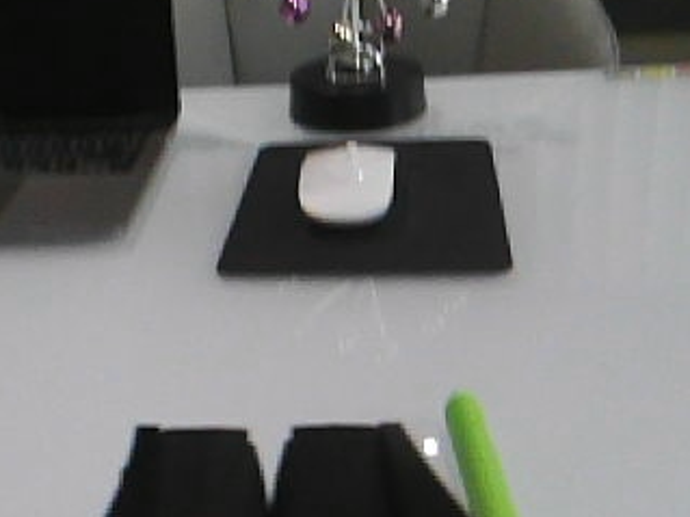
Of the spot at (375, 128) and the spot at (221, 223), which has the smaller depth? The spot at (221, 223).
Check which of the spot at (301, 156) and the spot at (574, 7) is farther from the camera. The spot at (574, 7).
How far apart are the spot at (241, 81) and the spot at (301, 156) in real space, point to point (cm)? Around 33.4 cm.
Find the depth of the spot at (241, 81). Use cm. Around 105.9 cm.
